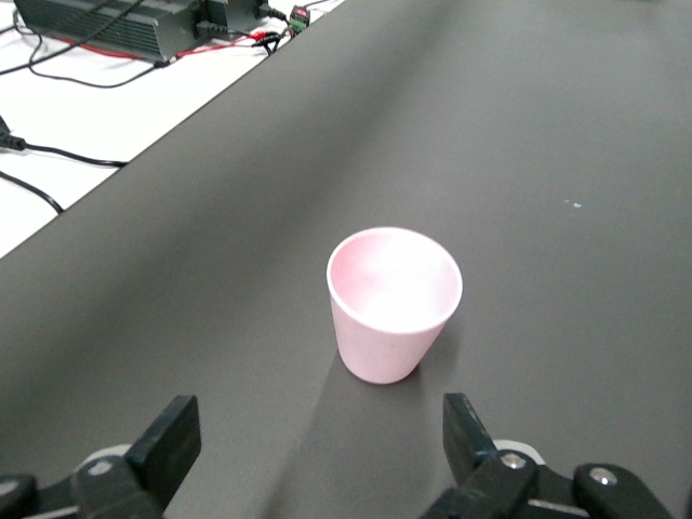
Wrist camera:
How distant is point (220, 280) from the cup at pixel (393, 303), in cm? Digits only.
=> 13.9
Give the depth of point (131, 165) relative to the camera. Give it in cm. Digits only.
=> 42.1
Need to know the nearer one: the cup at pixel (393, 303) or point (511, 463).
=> point (511, 463)
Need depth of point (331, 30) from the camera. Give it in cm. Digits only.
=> 69.0
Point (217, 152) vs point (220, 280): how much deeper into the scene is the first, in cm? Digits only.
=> 11.4
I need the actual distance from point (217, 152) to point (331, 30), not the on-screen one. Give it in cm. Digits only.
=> 38.1
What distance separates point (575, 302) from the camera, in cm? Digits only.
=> 33.5
